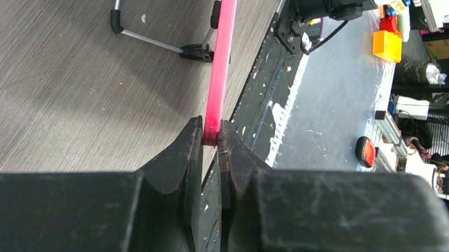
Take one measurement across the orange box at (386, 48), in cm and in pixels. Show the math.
Actual size ≈ 8.2 cm
Endpoints: (386, 60), (388, 32)
Size in the image = √((388 − 386)² + (60 − 32)²) = 28 px
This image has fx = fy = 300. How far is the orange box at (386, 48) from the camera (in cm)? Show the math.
Distance from the camera = focal length × actual size ÷ size in the image = 300 × 8.2 ÷ 28 = 87.9 cm
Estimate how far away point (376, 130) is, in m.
0.852
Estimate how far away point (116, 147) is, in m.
0.329
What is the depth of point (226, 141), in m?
0.109
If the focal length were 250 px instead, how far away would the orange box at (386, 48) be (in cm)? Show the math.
Distance from the camera = focal length × actual size ÷ size in the image = 250 × 8.2 ÷ 28 = 73.2 cm
